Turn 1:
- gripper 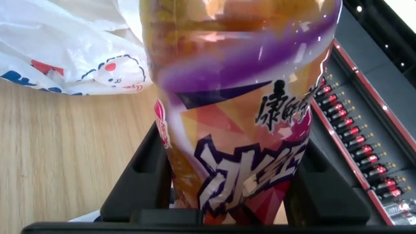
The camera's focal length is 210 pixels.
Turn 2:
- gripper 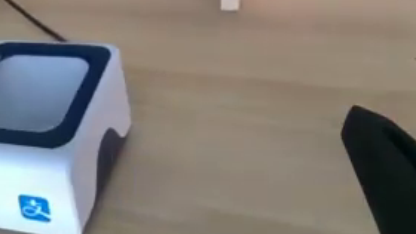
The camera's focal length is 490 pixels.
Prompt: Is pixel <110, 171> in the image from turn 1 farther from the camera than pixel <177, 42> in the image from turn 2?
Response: No.

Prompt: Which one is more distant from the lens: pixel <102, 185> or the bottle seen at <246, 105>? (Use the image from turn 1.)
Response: Pixel <102, 185>.

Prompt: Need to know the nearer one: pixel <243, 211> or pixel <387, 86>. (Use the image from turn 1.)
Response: Pixel <243, 211>.

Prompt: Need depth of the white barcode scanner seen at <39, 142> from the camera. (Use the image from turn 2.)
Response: 0.240 m.

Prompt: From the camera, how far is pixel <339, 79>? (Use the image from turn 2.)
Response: 0.380 m.

